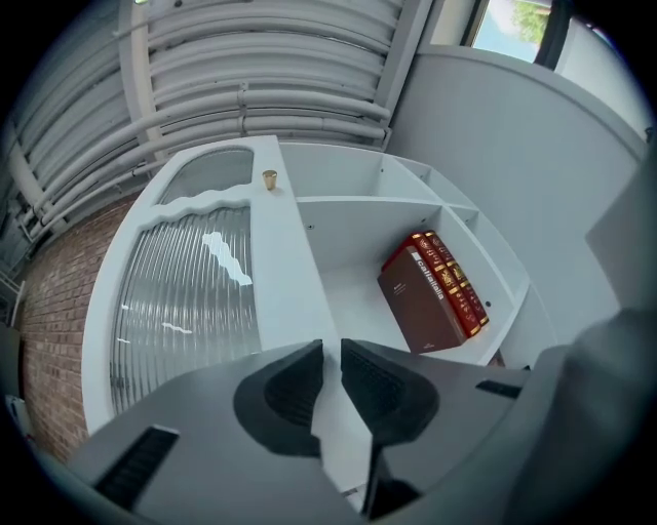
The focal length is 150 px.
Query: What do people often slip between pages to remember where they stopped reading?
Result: A bookmark
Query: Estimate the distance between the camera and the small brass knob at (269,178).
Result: 18.6 centimeters.
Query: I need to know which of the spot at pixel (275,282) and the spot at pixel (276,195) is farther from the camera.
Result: The spot at pixel (276,195).
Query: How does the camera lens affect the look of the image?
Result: The wide-angle lens makes straight lines look curved and leaves the corners dark.
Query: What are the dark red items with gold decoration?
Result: Books
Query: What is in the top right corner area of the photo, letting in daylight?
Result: A window
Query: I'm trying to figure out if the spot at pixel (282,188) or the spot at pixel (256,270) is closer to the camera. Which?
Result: The spot at pixel (256,270).
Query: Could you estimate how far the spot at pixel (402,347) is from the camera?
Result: 36.5 centimeters.
